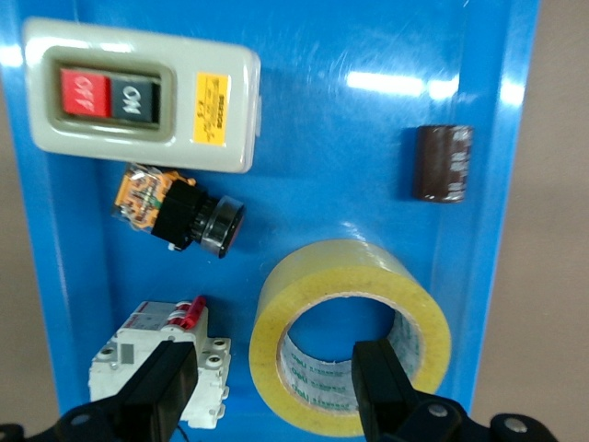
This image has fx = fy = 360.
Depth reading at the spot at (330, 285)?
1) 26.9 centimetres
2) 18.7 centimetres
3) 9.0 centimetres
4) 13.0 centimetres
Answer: 2) 18.7 centimetres
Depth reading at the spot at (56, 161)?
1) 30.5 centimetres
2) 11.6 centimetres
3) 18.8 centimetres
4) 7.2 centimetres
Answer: 3) 18.8 centimetres
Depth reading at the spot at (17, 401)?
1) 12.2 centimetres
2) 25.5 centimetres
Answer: 2) 25.5 centimetres
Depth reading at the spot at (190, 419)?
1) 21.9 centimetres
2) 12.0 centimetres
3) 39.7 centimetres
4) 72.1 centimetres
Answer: 1) 21.9 centimetres
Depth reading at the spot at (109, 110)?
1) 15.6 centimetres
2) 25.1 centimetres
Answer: 1) 15.6 centimetres
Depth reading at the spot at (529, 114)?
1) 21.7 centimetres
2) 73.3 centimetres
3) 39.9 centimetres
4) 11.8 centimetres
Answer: 1) 21.7 centimetres
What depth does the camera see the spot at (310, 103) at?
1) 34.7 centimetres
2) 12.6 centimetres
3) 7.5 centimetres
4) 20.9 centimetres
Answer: 4) 20.9 centimetres
